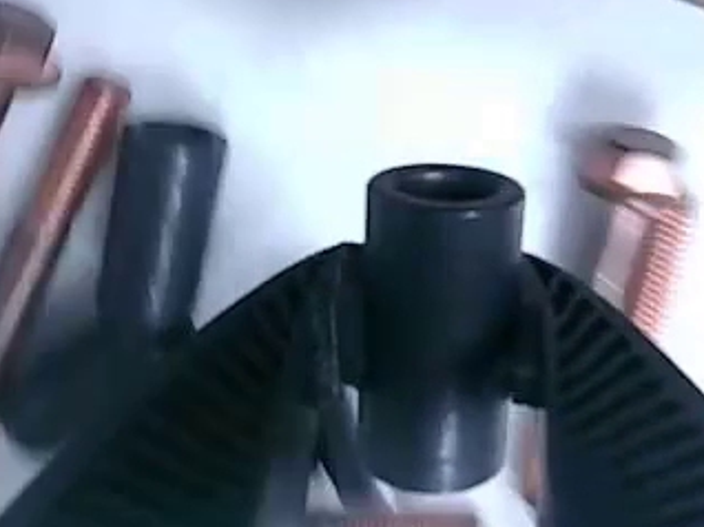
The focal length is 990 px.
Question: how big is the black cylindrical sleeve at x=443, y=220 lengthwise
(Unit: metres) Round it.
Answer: It comes to about 0.04m.

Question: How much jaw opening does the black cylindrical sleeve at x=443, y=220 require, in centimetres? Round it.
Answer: Somewhere near 2cm.

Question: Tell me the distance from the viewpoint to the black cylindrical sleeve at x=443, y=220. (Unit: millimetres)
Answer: It's roughly 120mm from the lens.

